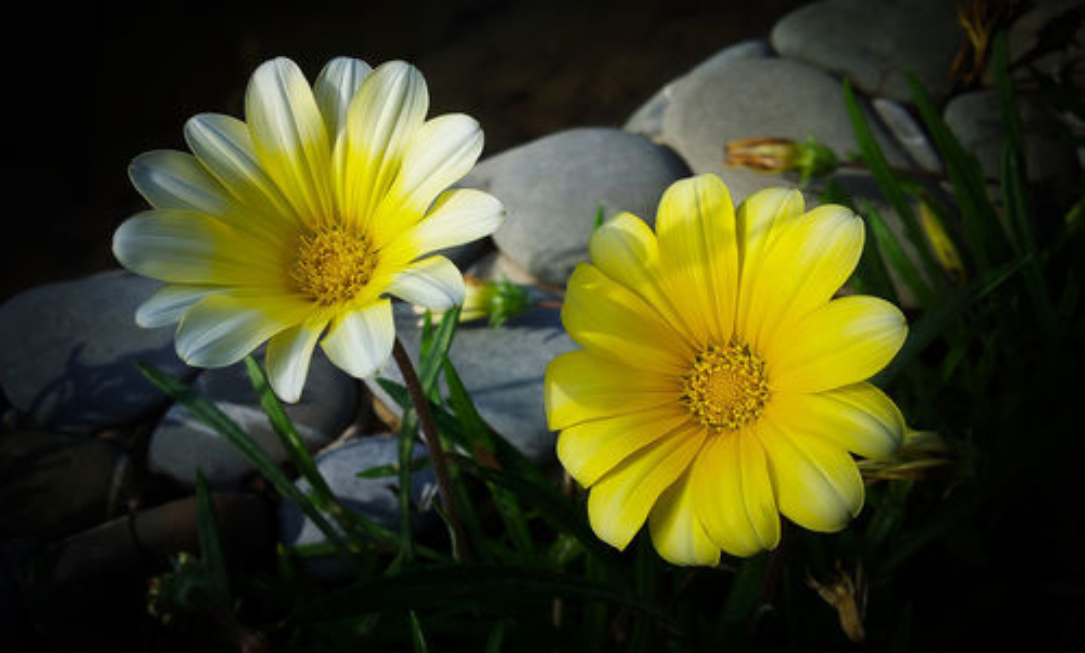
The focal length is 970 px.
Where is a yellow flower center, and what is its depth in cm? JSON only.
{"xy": [725, 387], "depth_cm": 19.9}
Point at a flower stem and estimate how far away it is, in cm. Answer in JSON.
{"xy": [432, 450], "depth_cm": 20.9}
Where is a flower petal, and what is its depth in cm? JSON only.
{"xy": [699, 254], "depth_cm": 19.5}
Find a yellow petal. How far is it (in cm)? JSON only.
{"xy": [378, 137], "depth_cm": 19.3}
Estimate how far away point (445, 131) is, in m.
0.187
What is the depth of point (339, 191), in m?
0.200
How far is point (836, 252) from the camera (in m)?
0.182
